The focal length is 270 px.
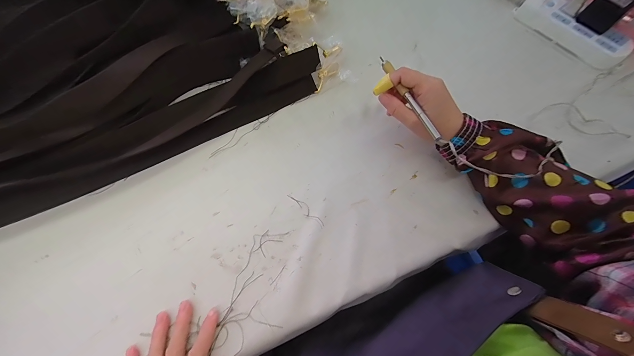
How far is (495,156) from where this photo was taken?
313mm

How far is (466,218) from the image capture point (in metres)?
0.349

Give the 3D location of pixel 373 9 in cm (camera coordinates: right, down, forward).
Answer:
(11.5, -34.3, 54.4)

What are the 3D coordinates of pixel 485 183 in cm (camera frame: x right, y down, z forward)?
(21.0, 0.7, 33.4)

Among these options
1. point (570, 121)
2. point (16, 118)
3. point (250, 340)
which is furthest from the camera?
point (570, 121)

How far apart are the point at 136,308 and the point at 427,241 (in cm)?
35.2

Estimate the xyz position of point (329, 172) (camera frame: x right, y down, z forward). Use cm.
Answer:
(1.8, -0.7, 37.6)

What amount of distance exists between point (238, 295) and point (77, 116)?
0.296 metres

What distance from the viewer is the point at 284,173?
0.376 metres

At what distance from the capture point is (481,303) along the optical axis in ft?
0.875

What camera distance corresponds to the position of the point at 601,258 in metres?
0.270

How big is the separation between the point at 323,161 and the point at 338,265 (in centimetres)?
14.4

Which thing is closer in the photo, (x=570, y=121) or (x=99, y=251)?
(x=99, y=251)

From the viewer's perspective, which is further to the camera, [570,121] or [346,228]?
[570,121]

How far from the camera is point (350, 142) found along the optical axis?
1.305ft

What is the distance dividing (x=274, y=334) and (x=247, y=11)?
418 mm

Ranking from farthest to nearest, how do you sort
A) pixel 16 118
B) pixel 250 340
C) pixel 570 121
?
pixel 570 121
pixel 16 118
pixel 250 340

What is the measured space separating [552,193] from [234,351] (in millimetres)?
388

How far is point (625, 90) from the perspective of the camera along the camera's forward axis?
1.378 ft

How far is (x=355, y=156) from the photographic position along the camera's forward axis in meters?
0.388

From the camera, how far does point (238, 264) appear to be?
1.063ft

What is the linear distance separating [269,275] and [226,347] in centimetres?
8.4

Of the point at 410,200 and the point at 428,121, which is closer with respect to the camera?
the point at 428,121
